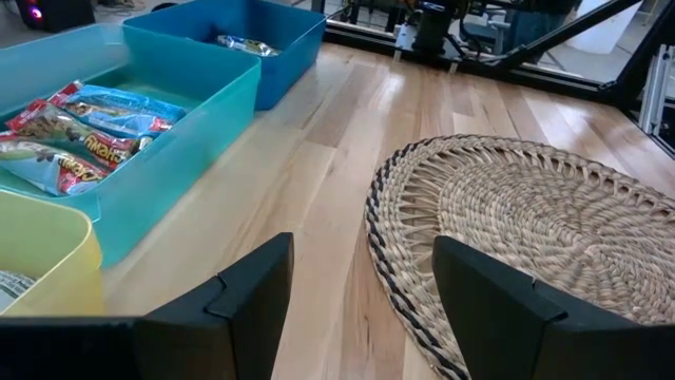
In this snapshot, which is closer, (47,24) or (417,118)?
(417,118)

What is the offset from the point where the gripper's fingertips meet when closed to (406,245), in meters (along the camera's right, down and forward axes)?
(0.041, 0.021, 0.154)

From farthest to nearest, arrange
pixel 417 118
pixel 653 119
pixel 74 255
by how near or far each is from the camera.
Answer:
pixel 653 119, pixel 417 118, pixel 74 255

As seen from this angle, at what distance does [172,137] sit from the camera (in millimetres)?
237

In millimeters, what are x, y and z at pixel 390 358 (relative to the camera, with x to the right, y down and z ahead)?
(29, 96, 197)

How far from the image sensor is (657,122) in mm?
546

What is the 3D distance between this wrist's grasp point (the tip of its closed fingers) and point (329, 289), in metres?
0.128

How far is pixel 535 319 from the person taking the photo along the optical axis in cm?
6.1

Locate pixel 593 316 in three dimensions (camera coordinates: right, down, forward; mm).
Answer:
(45, 22, 60)

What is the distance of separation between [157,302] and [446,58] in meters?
0.624

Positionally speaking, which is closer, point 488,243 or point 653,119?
point 488,243

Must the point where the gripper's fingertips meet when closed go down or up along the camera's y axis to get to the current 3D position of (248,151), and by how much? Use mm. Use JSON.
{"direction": "up", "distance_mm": 60}

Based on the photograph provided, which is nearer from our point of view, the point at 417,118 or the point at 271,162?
the point at 271,162

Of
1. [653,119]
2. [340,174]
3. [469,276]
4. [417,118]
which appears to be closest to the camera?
[469,276]

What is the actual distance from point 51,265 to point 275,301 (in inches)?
6.59

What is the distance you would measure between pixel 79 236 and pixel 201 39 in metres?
0.453

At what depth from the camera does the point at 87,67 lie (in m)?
0.363

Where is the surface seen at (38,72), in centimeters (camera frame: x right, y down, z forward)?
(-28.4, -11.4, 31.8)

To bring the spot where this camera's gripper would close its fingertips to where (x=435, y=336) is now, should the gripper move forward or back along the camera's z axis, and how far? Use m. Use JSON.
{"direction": "forward", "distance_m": 0.095}

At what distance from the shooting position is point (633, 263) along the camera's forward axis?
28.5 centimetres

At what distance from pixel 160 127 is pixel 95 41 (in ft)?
0.559

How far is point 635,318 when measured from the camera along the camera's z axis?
238 millimetres

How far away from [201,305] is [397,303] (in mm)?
180

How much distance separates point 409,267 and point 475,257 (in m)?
0.164

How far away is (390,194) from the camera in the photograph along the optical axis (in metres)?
0.311

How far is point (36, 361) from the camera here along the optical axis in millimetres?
34

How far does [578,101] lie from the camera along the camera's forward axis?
626 millimetres
